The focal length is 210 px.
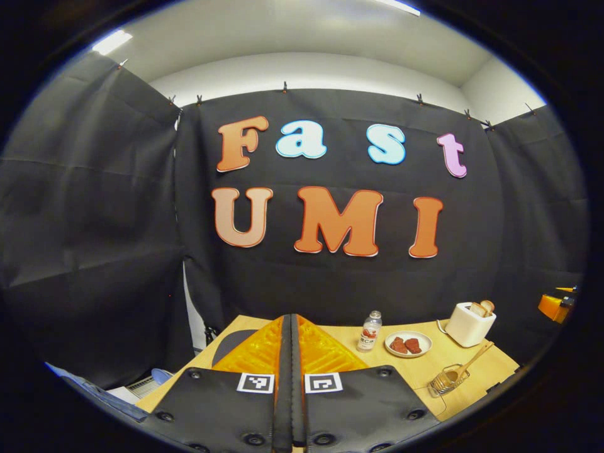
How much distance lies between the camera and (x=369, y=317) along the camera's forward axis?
0.614 meters

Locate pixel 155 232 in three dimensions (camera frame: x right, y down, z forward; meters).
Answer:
(-0.703, 0.031, 0.781)

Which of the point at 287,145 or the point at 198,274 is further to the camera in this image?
the point at 198,274

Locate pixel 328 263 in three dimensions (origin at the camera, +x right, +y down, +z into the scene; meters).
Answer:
(0.116, 0.183, 0.865)

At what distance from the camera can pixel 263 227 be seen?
2.951 feet

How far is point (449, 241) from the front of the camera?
2.563ft

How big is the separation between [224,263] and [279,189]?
51.5cm

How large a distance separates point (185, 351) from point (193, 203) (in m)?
1.038

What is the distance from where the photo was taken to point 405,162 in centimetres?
80.6

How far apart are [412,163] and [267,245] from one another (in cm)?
81.6

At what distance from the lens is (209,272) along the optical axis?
3.341ft

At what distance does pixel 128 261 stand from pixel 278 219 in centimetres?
69.5

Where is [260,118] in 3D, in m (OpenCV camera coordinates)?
(-0.205, -0.640, 0.892)

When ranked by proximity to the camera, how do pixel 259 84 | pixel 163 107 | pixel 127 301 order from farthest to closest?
1. pixel 259 84
2. pixel 163 107
3. pixel 127 301

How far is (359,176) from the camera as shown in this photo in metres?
0.836

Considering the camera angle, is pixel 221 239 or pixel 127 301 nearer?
pixel 127 301

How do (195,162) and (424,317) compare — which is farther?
(195,162)

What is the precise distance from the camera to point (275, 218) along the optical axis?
89.1 cm

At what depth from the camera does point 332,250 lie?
0.856m

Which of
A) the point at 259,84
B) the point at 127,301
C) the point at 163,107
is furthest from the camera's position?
the point at 259,84

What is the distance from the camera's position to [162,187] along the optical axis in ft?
2.795

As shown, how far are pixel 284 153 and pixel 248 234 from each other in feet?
1.522

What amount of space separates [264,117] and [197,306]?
4.154 feet
